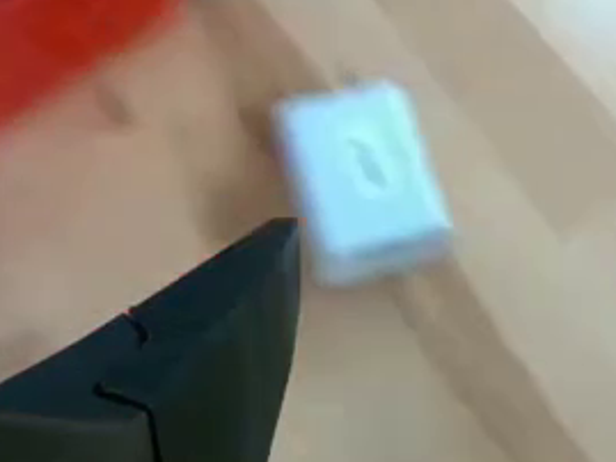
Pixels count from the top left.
**how wide would u say the white plug block located at 367,195 is**
1.5 inches

**How long is the white plug block located at 367,195 at its longest point?**
2.1 inches

**Give me the range from the camera to the white plug block located at 367,195.**
8.0 inches

